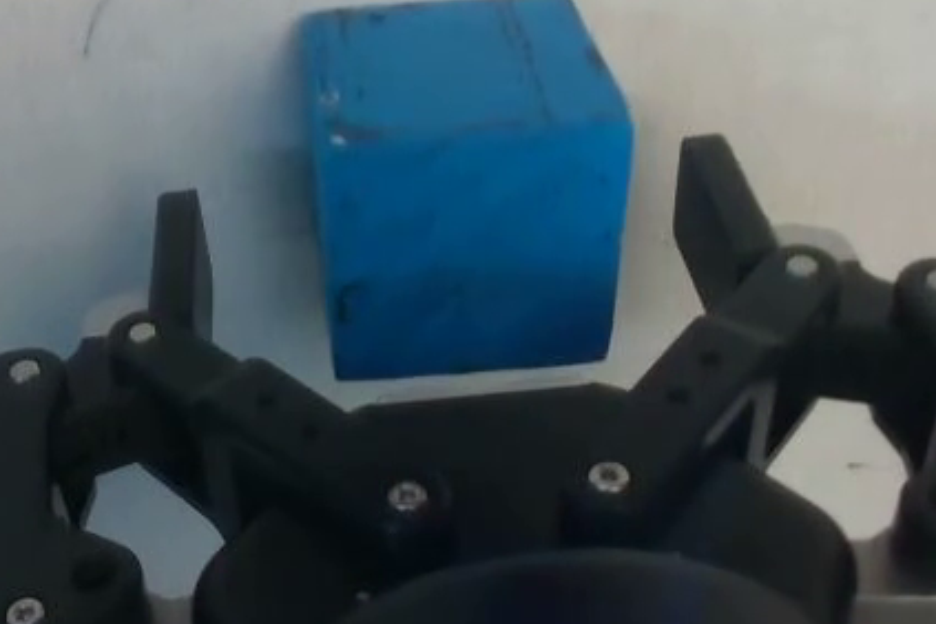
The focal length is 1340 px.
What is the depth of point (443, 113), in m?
0.21
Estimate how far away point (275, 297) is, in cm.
28.6
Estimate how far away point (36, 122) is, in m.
0.26
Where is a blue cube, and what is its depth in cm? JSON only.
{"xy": [472, 122], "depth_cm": 20.8}
